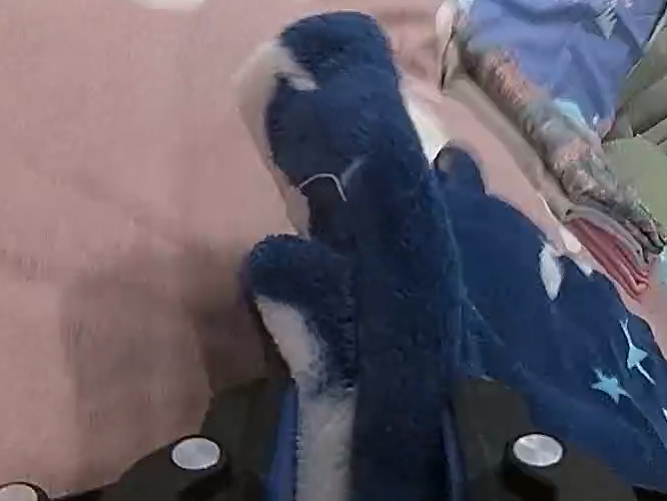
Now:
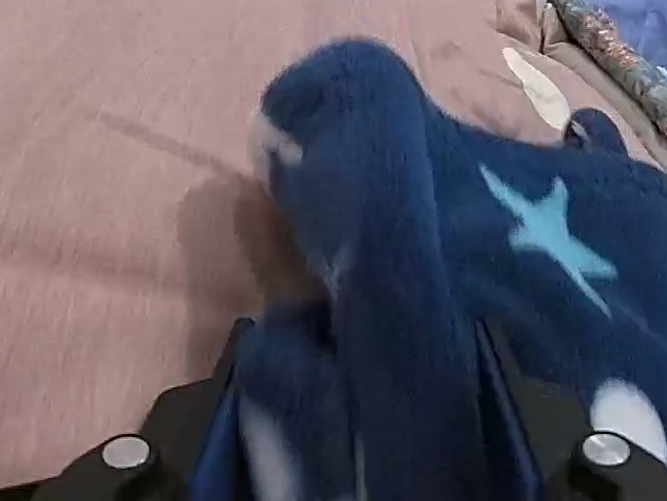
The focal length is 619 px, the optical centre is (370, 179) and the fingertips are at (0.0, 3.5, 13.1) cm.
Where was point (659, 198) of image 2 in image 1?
[511, 234]
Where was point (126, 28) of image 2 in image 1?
[33, 66]
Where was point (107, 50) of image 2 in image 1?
[16, 83]
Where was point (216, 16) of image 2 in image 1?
[111, 59]
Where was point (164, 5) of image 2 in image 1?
[67, 45]
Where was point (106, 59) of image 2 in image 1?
[14, 91]
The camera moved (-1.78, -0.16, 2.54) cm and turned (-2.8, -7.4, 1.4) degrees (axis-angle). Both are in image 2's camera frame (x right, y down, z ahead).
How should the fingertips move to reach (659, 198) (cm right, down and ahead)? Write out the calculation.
Same point in image 1: (511, 234)
Lens distortion: too large to triangulate
Depth by eye ≈ 21.1 cm
Right of the camera ≈ 10.7 cm
Down from the camera ≈ 0.7 cm
Offset = (right, down, depth) - fingertips = (10.7, 0.7, 21.1) - (0.0, 3.5, 13.1) = (10.7, -2.8, 8.0) cm
Would closing now pinch that exact spot? no
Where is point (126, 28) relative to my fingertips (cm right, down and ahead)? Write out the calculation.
Same point in image 1: (33, 66)
Lens distortion: too large to triangulate
Depth by eye ≈ 15.6 cm
Right of the camera ≈ -6.7 cm
Down from the camera ≈ -4.1 cm
Offset = (right, down, depth) - fingertips = (-6.7, -4.1, 15.6) - (0.0, 3.5, 13.1) = (-6.7, -7.6, 2.5) cm
Would closing now pinch that exact spot? no
